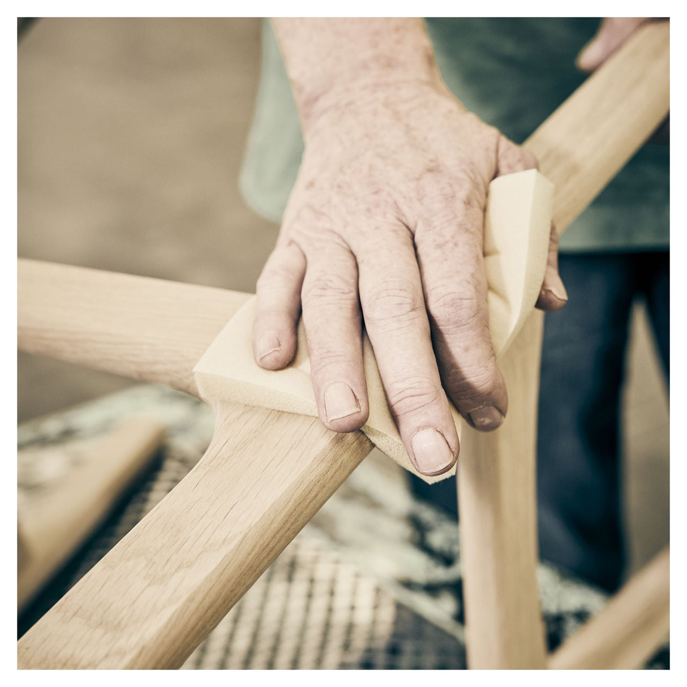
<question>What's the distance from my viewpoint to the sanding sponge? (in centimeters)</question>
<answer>30.5</answer>
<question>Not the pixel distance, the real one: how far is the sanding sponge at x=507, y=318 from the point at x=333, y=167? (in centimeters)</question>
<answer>9.1</answer>
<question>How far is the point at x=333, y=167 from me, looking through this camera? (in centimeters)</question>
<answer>33.3</answer>
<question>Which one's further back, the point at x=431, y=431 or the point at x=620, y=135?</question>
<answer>point at x=620, y=135</answer>
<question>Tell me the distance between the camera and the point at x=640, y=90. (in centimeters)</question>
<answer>36.7</answer>
